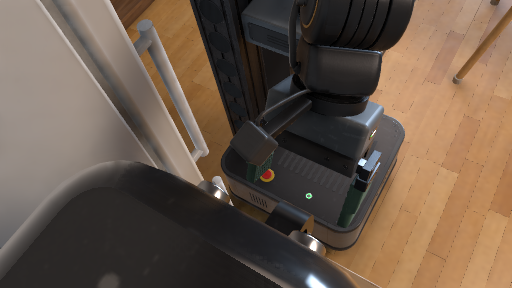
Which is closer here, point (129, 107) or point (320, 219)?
point (129, 107)

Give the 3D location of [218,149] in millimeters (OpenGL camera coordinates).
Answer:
(-156, -23, -1722)

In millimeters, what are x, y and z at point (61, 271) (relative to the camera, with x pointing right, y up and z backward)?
(-119, -78, -254)

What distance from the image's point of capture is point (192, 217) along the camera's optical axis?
26.6 cm

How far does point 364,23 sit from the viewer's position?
0.990 feet

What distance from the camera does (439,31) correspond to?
1.90 metres

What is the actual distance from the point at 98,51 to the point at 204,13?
1.597 feet

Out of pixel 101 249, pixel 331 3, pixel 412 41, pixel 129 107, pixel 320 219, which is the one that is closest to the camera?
pixel 101 249

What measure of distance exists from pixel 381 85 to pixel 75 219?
1.68 meters

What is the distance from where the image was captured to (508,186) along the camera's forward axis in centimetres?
149.3

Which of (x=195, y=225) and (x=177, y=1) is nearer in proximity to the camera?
(x=195, y=225)

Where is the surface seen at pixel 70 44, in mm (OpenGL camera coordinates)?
(-182, 97, -406)

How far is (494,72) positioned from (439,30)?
12.36 inches

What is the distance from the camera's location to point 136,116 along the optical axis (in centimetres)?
54.1

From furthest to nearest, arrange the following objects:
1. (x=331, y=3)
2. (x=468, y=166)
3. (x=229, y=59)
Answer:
1. (x=468, y=166)
2. (x=229, y=59)
3. (x=331, y=3)

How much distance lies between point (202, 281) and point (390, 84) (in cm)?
169.2

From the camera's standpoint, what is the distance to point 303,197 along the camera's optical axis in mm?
1298

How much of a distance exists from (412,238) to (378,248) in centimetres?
12.4

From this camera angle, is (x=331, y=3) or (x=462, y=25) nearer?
(x=331, y=3)

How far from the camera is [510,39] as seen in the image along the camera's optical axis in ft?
6.00

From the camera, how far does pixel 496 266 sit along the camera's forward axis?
1362 mm

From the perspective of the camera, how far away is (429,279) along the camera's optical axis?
53.80 inches

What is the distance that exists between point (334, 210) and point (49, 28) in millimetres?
1031
